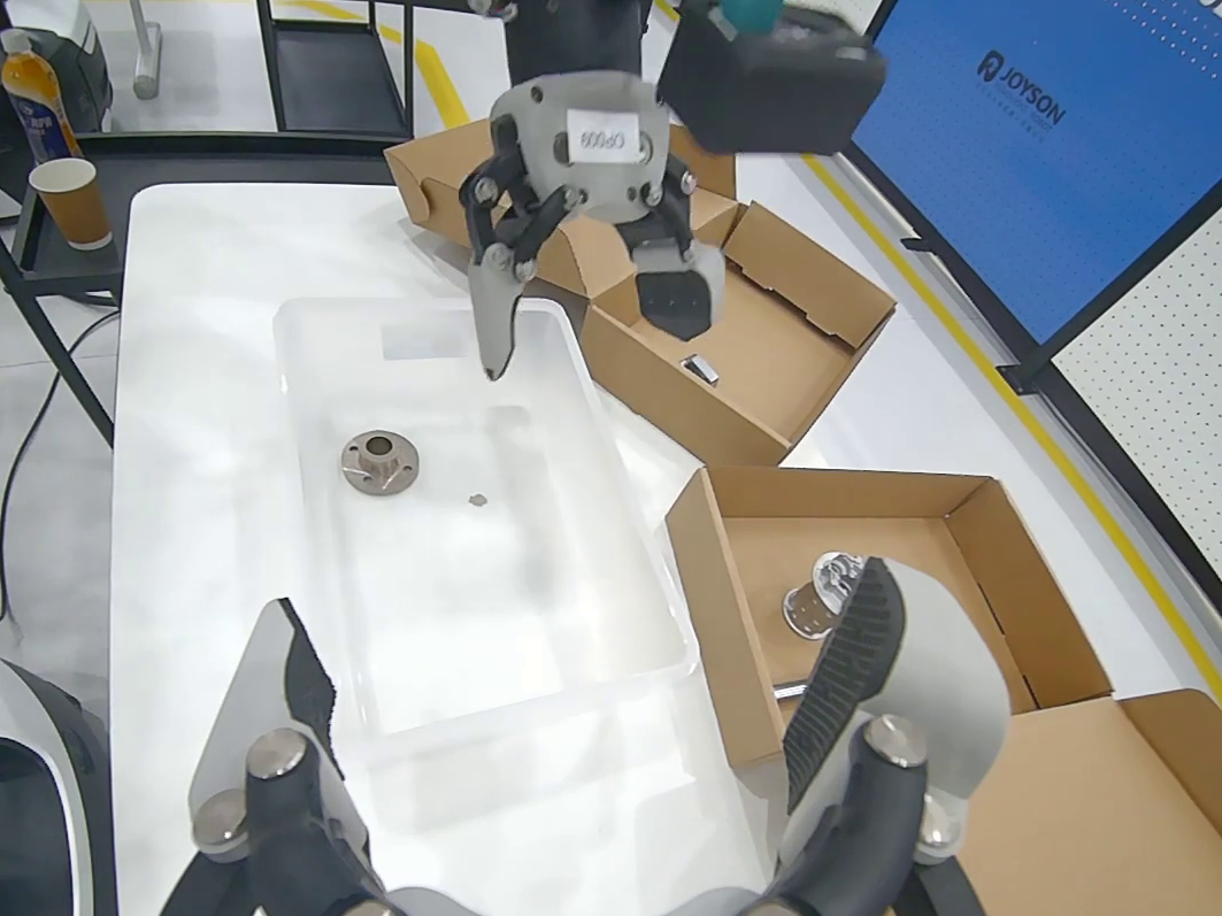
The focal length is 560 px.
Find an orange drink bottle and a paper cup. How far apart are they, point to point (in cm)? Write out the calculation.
Orange drink bottle: pixel (33, 108), depth ≈ 65.2 cm
Paper cup: pixel (64, 205), depth ≈ 65.6 cm
Difference across the image ≈ 16.4 cm
Depth difference = 65.6 − 65.2 = 0.4 cm
Distance = √(difference across the image² + depth difference²) = √(16.4² + 0.4²) = 16.4 cm
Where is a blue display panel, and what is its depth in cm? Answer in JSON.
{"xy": [1085, 108], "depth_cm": 126.9}
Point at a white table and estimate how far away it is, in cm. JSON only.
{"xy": [192, 278], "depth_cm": 43.7}
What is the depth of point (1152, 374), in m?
1.410
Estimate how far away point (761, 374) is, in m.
0.576
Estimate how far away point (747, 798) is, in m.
0.357
